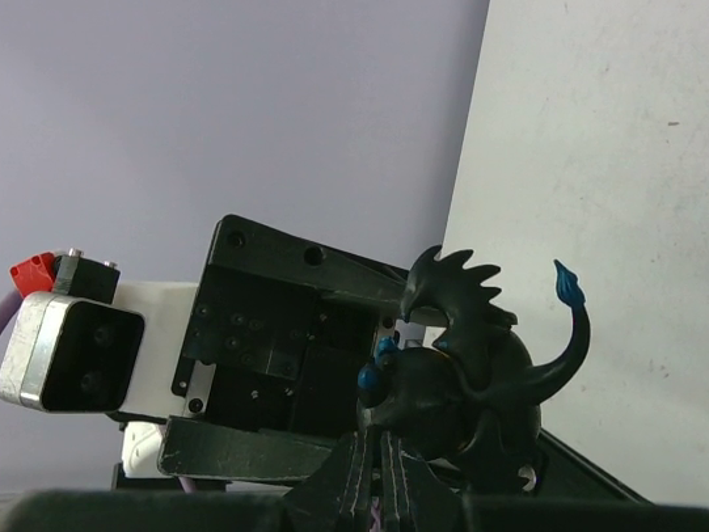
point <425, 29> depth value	71 centimeters
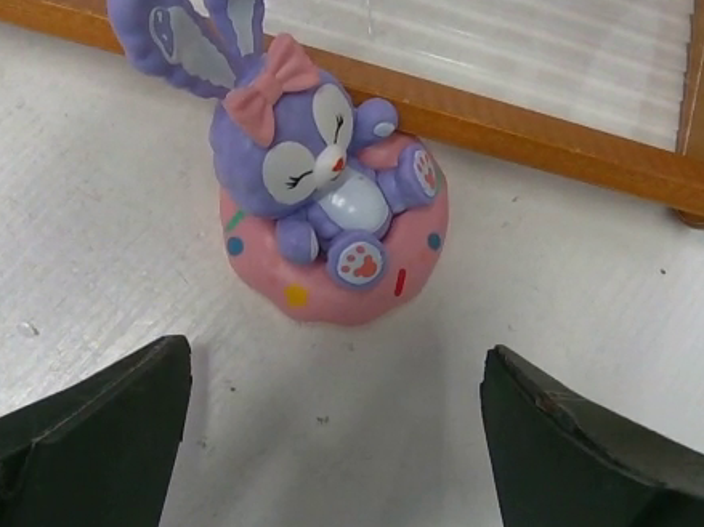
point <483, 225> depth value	19 centimeters
